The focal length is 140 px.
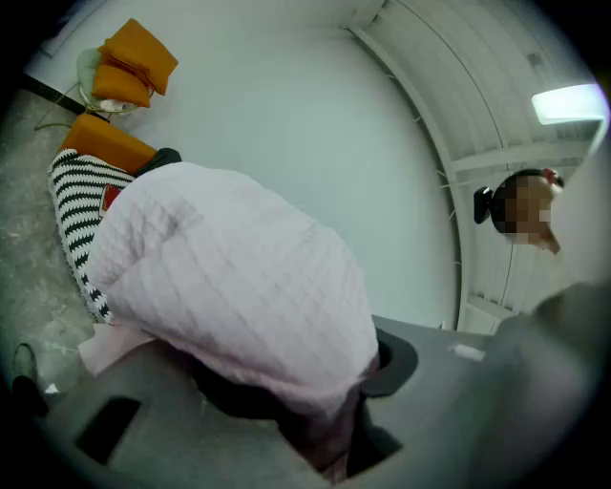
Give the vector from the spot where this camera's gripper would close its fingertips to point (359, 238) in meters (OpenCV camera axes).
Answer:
(0.397, -0.082, 0.946)

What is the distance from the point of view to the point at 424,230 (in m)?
1.210

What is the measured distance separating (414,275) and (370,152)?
1257mm

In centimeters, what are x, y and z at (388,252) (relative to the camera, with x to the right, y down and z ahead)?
(70.2, 9.1, 113.7)

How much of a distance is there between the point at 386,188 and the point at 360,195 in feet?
0.872

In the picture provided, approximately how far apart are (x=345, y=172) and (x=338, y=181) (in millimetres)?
94

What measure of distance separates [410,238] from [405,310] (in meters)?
0.822

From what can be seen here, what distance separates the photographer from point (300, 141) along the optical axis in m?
0.861

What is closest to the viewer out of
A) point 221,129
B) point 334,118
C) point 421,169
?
point 221,129

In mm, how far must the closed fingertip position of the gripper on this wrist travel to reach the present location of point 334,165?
1035

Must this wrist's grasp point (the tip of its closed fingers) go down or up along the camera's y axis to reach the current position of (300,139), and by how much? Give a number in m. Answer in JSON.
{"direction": "up", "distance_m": 0.747}

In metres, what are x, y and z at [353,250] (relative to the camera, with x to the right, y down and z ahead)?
(0.361, 0.066, 1.061)

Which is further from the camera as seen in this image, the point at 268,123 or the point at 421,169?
the point at 421,169

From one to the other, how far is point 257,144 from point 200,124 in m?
0.458

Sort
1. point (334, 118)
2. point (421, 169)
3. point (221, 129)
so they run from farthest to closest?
point (421, 169)
point (334, 118)
point (221, 129)

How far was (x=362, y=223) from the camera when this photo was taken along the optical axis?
104.3cm

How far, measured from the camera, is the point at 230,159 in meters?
0.788

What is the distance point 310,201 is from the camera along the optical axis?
0.940 metres

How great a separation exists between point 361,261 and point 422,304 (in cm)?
119.0

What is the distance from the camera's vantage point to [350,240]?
3.419 ft

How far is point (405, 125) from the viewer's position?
3.303ft

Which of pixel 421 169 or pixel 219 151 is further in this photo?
pixel 421 169

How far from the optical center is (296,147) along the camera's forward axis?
0.862m

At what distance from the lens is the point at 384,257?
3.723 ft

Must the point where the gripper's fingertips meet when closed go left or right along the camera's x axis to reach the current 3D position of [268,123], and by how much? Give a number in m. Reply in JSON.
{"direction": "left", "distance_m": 0.258}

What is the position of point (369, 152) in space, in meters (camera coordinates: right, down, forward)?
(0.503, -0.708, 0.976)
